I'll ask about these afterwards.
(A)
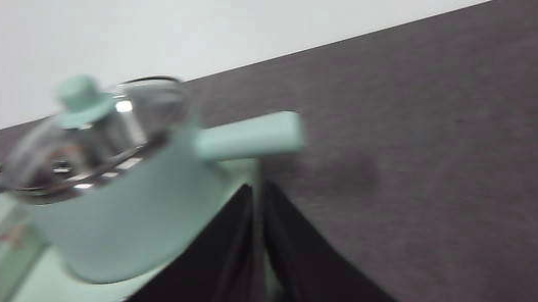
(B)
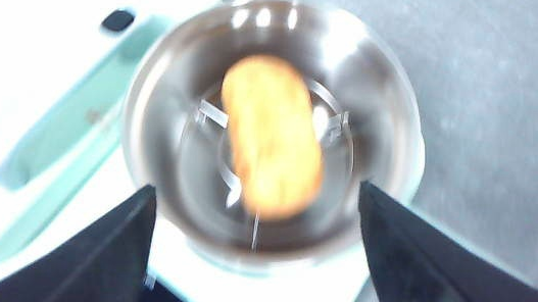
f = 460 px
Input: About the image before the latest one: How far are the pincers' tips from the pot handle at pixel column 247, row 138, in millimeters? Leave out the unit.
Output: 223
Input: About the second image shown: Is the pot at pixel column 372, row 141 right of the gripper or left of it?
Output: right
